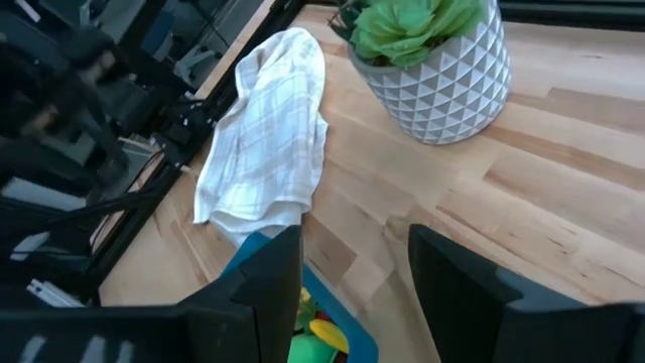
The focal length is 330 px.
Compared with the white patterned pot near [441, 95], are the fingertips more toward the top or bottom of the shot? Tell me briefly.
The fingertips are closer to the bottom edge than the white patterned pot near [441, 95].
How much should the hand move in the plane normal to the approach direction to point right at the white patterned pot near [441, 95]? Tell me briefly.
Go 8.7 cm right and 2.7 cm up.
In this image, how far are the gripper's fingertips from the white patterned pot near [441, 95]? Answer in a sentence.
The gap between the jaw tips and the white patterned pot is about 21.7 cm.
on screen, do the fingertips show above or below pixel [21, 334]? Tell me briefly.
In the photo, the fingertips are above pixel [21, 334].
